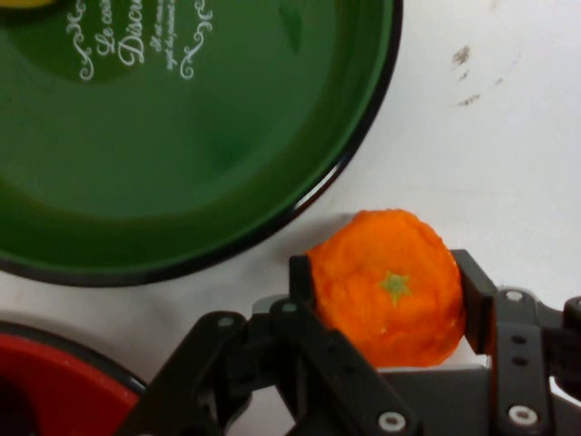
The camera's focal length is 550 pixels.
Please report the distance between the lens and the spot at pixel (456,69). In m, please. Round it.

Approx. 0.22 m.

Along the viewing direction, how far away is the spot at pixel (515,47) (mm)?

Approx. 216 mm.

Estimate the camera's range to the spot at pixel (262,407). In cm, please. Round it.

Approx. 21 cm.

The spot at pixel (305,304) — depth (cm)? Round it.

Approx. 14 cm.

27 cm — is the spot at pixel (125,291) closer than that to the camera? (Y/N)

Y.

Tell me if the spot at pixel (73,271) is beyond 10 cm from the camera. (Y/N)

Y.

